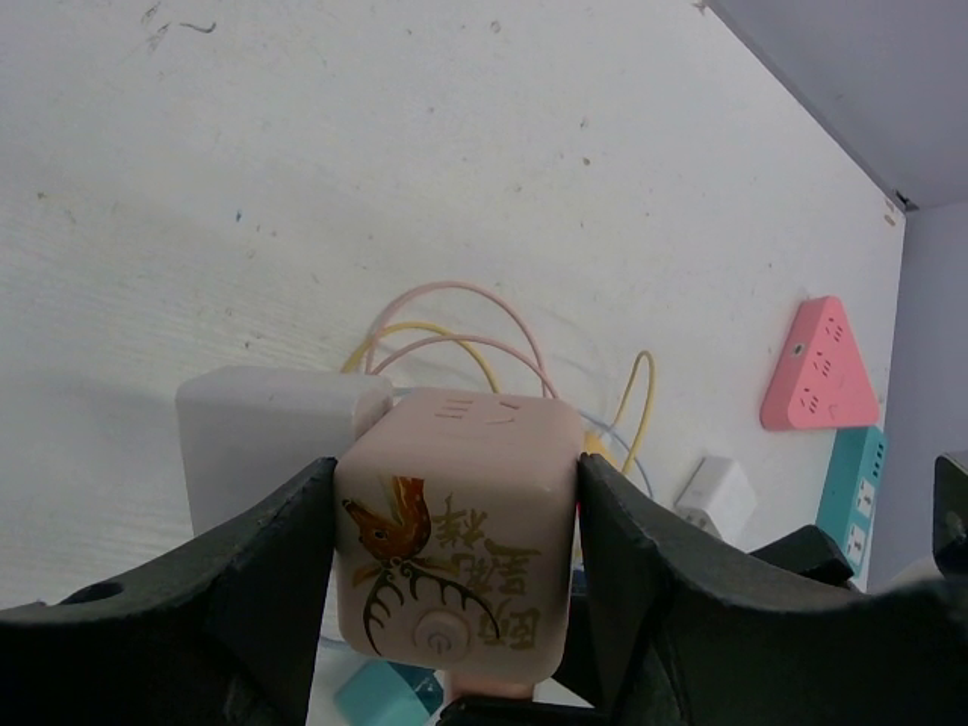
**Does the beige-pink cube socket at (456, 492) measure over 3 cm across? Answer yes or no.**
Yes

**The white adapter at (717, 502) is fixed. To meet it, should the beige-pink cube socket at (456, 492) go farther from the camera or closer to the camera? Reply with one of those two words.**
Farther

**Taking the beige-pink cube socket at (456, 492) as the reference point, is the blue cube socket at (855, 469) to the right or to the left in the picture?**
Right

